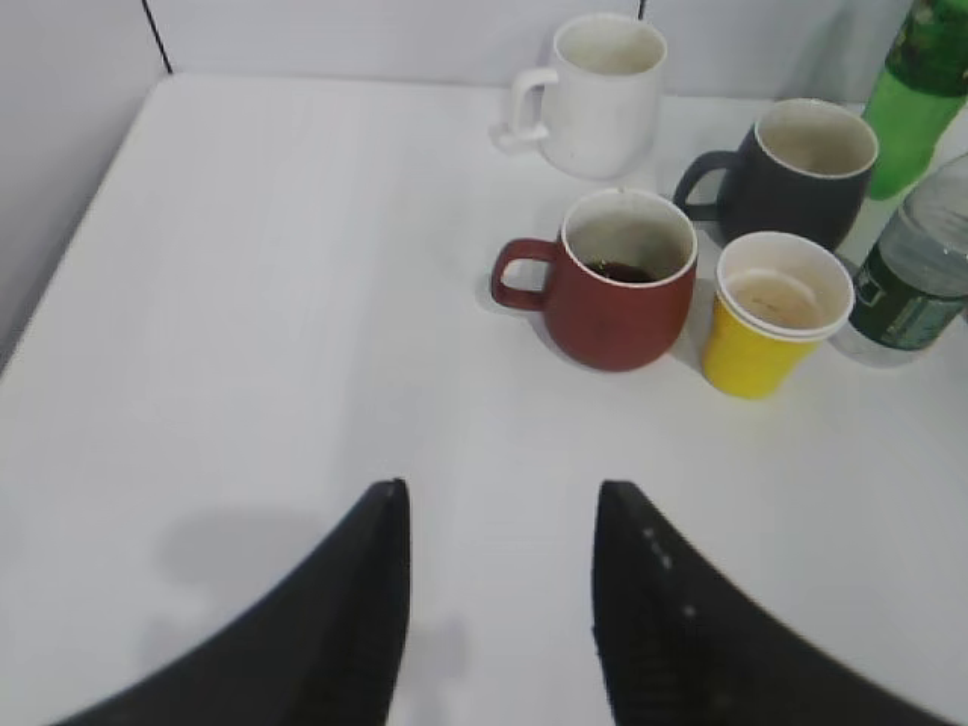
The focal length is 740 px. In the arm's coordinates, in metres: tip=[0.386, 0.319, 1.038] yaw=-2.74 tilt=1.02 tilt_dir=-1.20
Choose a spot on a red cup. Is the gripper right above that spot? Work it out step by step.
Red cup: at (613, 324)
Going straight down, the gripper lands: below the image
Offset right in the image ≈ 0.079 m
Offset up in the image ≈ 0.214 m
Image right, in the arm's axes = (cos(yaw), sin(yaw)) = (cos(-2.74), sin(-2.74)) = (-0.920, -0.391)
Image up, in the arm's axes = (-sin(yaw), cos(yaw)) = (0.391, -0.920)
Move = offset right * image right + offset up * image up = 0.079 * (-0.920, -0.391) + 0.214 * (0.391, -0.920) = (0.011, -0.228) m
Goal = tip + move = (0.386, 0.319) + (0.011, -0.228) = (0.397, 0.091) m
Length of the move = sqrt(0.011^2 + (-0.228)^2) = 0.228 m
Lined up (within 0.02 m)? 0.228 >= 0.02, so no
